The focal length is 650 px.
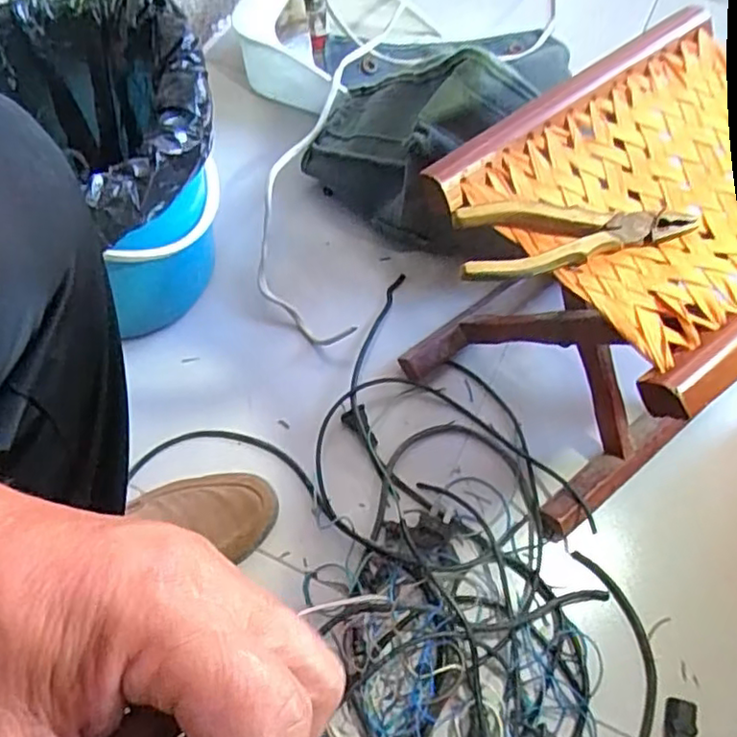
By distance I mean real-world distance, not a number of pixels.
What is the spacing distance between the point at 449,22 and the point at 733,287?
2.286ft

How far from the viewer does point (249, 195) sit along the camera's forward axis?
851 mm

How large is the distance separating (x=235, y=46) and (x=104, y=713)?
1.017 meters

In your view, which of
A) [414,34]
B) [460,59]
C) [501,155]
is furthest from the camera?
[414,34]

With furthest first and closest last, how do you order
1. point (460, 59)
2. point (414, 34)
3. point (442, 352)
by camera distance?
point (414, 34), point (442, 352), point (460, 59)

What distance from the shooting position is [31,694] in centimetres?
13.8

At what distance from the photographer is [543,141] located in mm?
485

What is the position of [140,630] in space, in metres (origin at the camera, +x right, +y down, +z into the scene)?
(-0.051, 0.058, 0.145)

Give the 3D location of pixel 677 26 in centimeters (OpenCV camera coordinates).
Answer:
(25.5, -28.2, 53.6)

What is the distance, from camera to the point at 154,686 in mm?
143

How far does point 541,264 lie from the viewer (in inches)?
17.77

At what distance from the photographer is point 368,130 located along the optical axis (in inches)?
30.07

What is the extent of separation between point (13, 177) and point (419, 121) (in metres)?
0.418

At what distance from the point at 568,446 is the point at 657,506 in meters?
0.102

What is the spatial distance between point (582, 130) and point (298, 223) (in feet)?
1.349

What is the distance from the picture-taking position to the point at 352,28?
0.937 metres

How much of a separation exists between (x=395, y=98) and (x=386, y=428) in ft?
1.231

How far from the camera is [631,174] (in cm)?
48.4

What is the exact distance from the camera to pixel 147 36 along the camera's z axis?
626 millimetres

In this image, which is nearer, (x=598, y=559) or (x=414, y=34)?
(x=598, y=559)

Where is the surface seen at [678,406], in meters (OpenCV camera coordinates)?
(0.186, 0.023, 0.389)

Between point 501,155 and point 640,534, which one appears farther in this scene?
point 640,534
